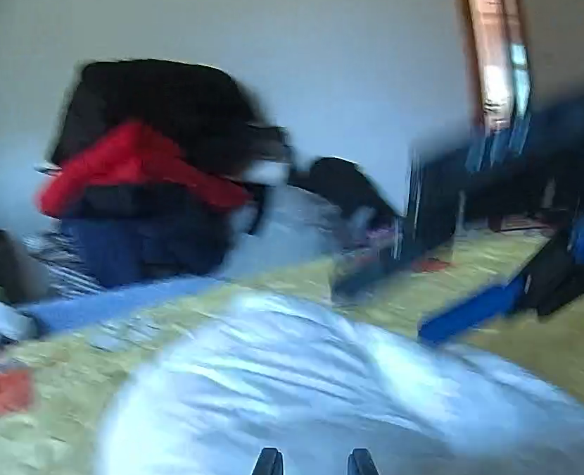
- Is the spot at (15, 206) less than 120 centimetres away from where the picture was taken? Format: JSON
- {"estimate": false}
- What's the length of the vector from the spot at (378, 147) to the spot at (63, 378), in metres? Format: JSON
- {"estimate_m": 1.817}
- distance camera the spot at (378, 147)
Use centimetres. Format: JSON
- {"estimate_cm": 216.4}
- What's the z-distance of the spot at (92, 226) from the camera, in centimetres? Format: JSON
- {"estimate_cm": 154.0}
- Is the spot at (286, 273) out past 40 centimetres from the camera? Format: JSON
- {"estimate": true}
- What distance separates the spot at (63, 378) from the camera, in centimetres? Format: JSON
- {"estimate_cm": 53.7}
